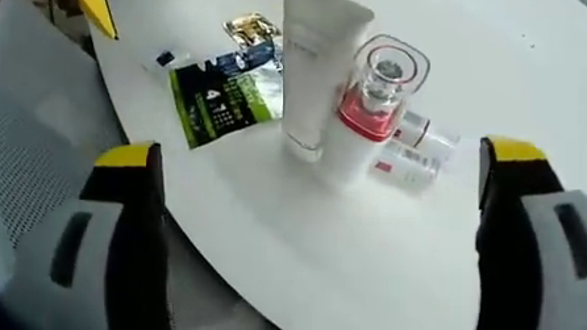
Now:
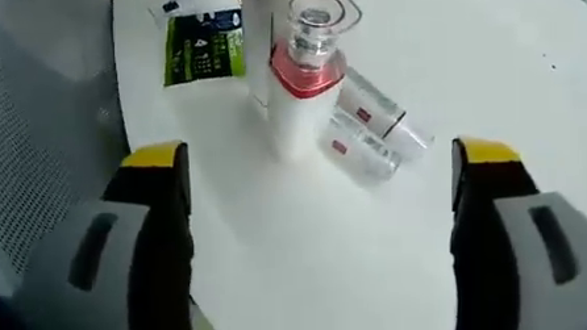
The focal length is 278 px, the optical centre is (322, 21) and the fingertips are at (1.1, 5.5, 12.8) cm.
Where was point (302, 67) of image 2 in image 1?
[374, 114]
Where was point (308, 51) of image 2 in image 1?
[382, 101]
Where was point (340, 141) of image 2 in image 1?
[384, 161]
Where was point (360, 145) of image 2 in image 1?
[402, 161]
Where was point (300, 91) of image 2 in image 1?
[376, 135]
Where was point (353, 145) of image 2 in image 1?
[396, 162]
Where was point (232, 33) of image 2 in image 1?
[241, 78]
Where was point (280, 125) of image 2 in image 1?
[338, 164]
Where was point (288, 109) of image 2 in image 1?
[354, 150]
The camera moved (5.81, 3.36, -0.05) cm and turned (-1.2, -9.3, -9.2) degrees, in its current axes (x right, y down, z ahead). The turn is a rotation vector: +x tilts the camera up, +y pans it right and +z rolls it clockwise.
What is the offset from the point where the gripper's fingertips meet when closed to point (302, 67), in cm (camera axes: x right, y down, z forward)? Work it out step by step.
Same point in image 1: (374, 114)
Lens distortion: small
Without the rotation = (374, 114) rotated by (1.2, 9.3, 9.2) degrees = (406, 122)
Parallax in x = 406 - 302 = 104 px
Pixels from centre = 406 - 322 = 84 px
Depth = (focal length * move right - pixels from centre * move ahead) / parallax = (278 * 5.81 - 84 * (-0.05)) / 104 = (1615.18 - (-4.2)) / 104 = 1619.38 / 104 = 15.6 cm
Right of the camera = (x - centre x) * depth / focal length = (302 - 322) * 15.6 / 278 = -1.1 cm
Down from the camera = (y - centre y) * depth / focal length = (67 - 21) * 15.6 / 278 = 2.6 cm
From the fingertips = (right, down, depth) - fingertips = (-1.1, 2.6, 15.6) - (1.1, 5.5, 12.8) = (-2.2, -2.9, 2.8) cm
Would the fingertips close on that exact spot? no
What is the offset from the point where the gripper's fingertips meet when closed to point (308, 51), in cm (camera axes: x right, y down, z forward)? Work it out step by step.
Same point in image 1: (382, 101)
Lens distortion: small
Without the rotation = (382, 101) rotated by (1.2, 9.3, 9.2) degrees = (417, 111)
Parallax in x = 417 - 308 = 109 px
Pixels from centre = 417 - 322 = 95 px
Depth = (focal length * move right - pixels from centre * move ahead) / parallax = (278 * 5.81 - 95 * (-0.05)) / 109 = (1615.18 - (-4.75)) / 109 = 1619.93 / 109 = 14.9 cm
Right of the camera = (x - centre x) * depth / focal length = (308 - 322) * 14.9 / 278 = -0.8 cm
Down from the camera = (y - centre y) * depth / focal length = (51 - 21) * 14.9 / 278 = 1.6 cm
From the fingertips = (right, down, depth) - fingertips = (-0.8, 1.6, 14.9) - (1.1, 5.5, 12.8) = (-1.9, -3.9, 2.1) cm
Would the fingertips close on that exact spot? no
